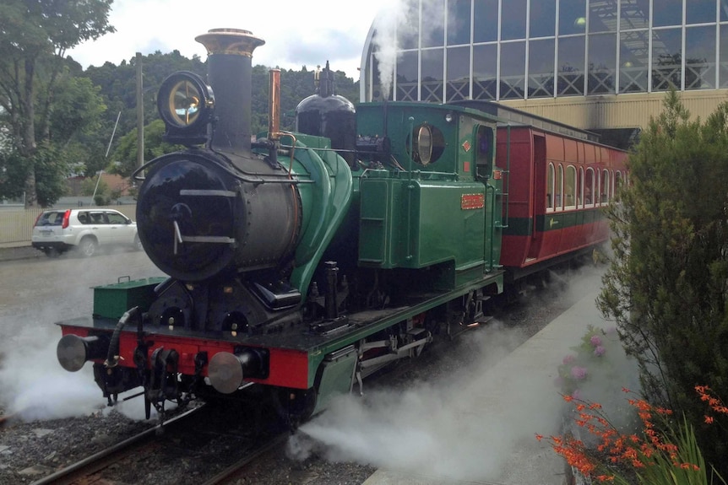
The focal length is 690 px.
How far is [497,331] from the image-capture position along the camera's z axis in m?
9.05

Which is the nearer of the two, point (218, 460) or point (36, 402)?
point (218, 460)

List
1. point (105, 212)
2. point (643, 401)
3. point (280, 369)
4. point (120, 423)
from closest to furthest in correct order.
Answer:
point (643, 401) < point (280, 369) < point (120, 423) < point (105, 212)

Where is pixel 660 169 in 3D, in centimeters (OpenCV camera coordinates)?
(167, -41, 388)

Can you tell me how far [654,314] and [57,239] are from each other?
17690 mm

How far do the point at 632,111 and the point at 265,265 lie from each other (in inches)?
661

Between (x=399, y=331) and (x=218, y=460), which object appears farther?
(x=399, y=331)

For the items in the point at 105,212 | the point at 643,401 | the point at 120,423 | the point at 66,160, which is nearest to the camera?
the point at 643,401

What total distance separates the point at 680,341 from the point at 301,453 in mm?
2666

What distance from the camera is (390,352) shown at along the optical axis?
19.3 feet

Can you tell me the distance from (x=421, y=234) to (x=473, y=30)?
1688 centimetres

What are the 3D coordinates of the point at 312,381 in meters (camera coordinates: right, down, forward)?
(-0.32, 0.88, 4.34)

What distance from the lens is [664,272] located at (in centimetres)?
381

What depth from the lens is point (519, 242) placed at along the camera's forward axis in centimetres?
878

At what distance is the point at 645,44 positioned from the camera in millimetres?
19234

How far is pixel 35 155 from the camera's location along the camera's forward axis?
2288 cm

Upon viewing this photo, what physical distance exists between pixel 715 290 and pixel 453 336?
14.8 ft

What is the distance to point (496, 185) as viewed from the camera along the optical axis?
8.00m

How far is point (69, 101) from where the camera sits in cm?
2478

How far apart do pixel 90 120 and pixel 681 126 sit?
82.1ft

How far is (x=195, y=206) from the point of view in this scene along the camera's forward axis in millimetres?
4641

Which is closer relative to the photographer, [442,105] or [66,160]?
[442,105]

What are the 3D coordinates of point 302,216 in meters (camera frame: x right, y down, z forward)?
(-0.46, -0.20, 5.15)
